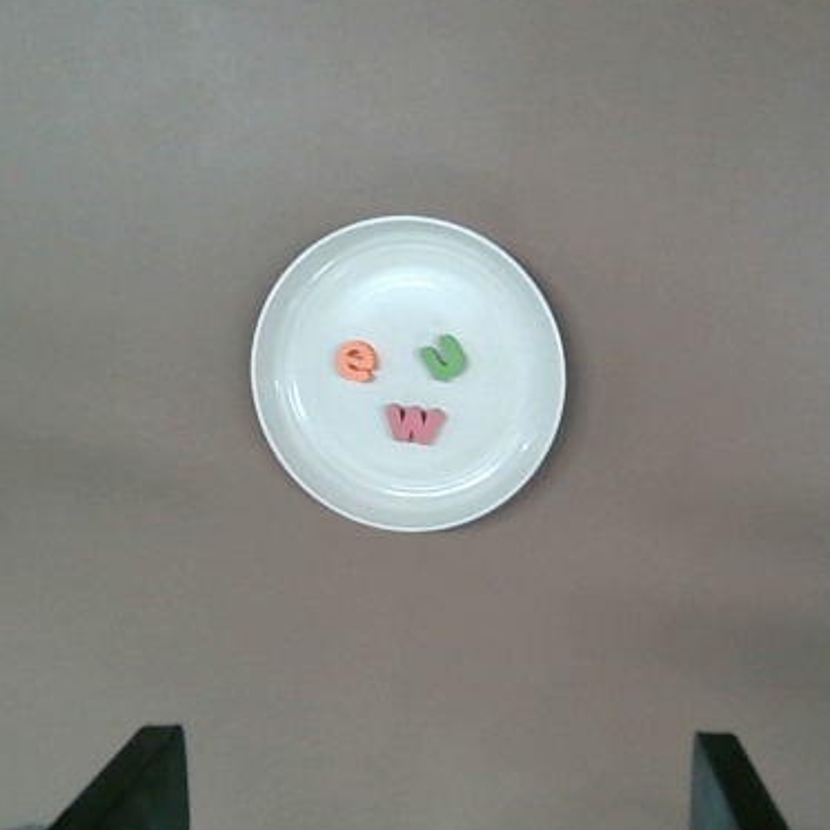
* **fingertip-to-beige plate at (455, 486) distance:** 0.405 meters.
